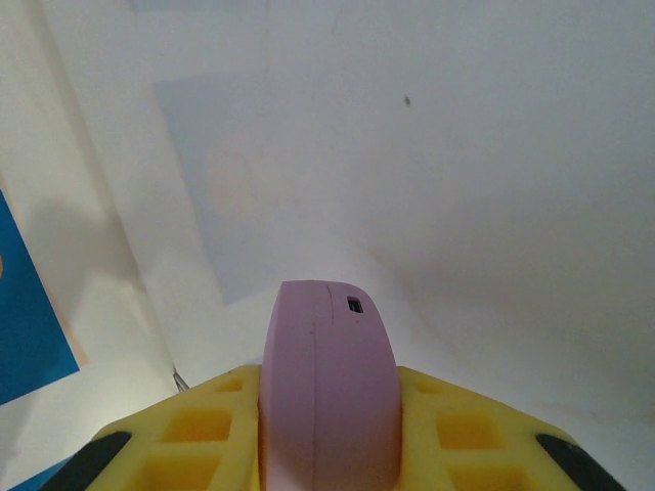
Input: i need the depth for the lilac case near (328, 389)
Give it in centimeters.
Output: roughly 7.1 centimeters
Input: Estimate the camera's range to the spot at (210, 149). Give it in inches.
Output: roughly 8.5 inches
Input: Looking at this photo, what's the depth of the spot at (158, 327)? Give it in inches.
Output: roughly 27.2 inches
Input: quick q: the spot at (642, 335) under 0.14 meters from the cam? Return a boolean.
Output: true
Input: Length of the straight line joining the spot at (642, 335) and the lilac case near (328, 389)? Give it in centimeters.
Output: roughly 6.0 centimeters
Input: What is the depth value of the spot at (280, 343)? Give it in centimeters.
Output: roughly 7.7 centimeters
